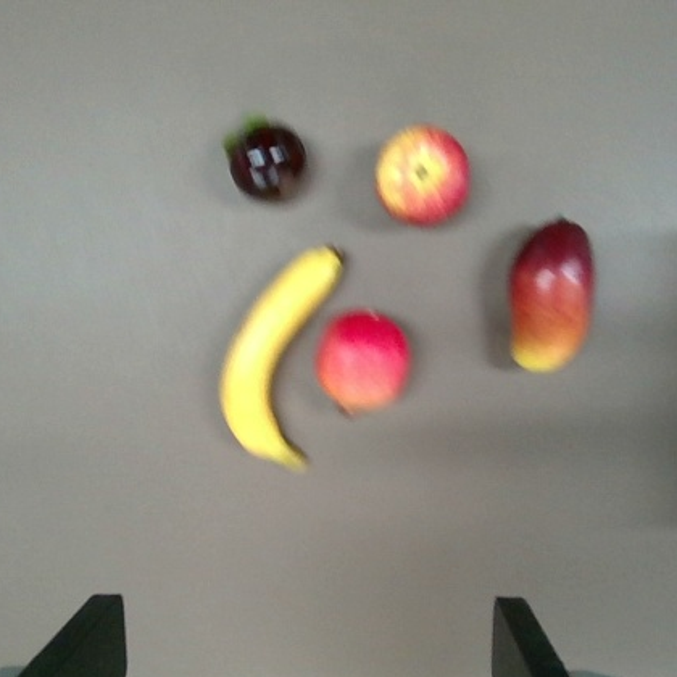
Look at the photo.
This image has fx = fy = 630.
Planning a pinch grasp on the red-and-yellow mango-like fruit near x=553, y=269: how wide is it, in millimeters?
Around 63mm.

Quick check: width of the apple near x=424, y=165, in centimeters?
Around 6.8cm.

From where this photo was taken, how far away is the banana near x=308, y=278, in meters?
Around 0.503m.

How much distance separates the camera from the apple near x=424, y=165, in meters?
Around 0.453m.

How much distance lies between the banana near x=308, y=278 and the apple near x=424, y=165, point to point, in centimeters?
Around 12.5cm.

